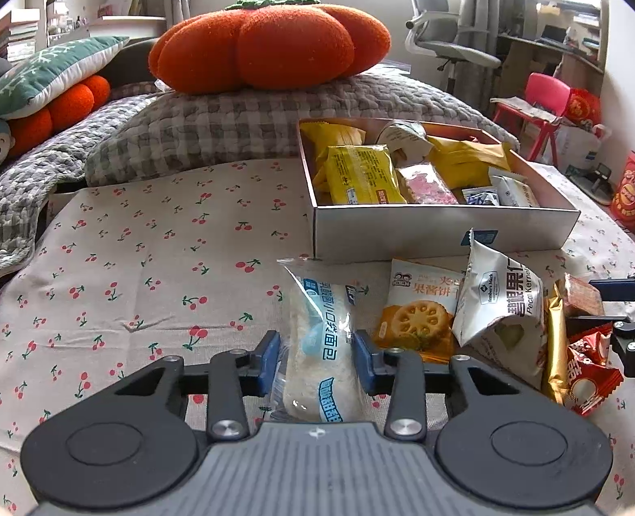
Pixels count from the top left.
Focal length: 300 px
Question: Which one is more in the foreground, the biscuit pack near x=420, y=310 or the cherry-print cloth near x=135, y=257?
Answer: The biscuit pack.

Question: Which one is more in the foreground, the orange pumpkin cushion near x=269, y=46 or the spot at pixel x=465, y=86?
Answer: The orange pumpkin cushion near x=269, y=46.

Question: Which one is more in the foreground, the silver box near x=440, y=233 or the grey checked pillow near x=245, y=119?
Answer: The silver box.

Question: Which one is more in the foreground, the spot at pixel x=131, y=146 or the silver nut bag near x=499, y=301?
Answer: The silver nut bag near x=499, y=301.

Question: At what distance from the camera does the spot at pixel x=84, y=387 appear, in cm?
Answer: 13.4 cm.

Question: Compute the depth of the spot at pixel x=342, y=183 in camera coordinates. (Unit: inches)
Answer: 8.8 in.

